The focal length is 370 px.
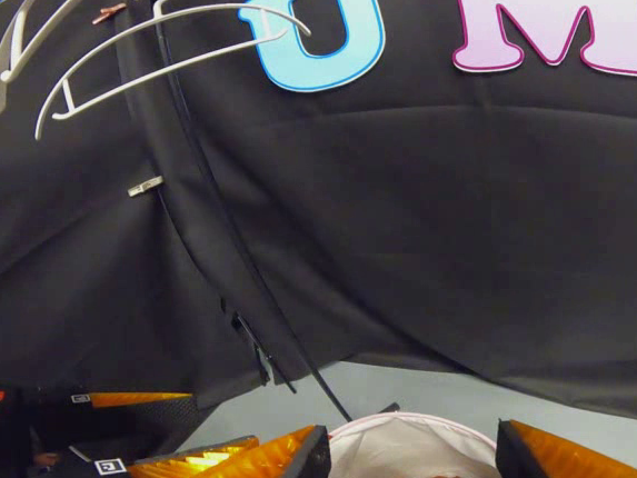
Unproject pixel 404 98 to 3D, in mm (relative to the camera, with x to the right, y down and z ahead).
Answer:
(129, -270, 541)

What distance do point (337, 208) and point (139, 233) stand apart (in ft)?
2.092

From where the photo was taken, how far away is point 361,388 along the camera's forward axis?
3.318ft

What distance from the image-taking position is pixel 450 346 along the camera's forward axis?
79.5 cm

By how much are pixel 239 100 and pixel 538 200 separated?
25.82 inches

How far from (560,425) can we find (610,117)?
2.536 ft

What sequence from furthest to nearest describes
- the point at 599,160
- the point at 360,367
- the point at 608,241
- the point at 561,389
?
the point at 360,367 > the point at 561,389 > the point at 608,241 > the point at 599,160

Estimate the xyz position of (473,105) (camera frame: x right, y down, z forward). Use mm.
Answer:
(227, -246, 485)

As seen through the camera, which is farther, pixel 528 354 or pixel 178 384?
pixel 178 384

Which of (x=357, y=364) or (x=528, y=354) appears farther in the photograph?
(x=357, y=364)

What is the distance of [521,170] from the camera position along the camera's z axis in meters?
0.496

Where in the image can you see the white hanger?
(158,57)

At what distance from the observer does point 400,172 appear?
24.55 inches

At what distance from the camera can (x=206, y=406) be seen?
1.174 metres

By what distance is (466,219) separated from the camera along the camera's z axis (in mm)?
599

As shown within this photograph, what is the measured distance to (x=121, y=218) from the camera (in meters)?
0.941

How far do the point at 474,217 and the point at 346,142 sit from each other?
28.5 centimetres

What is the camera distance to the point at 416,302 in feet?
2.553
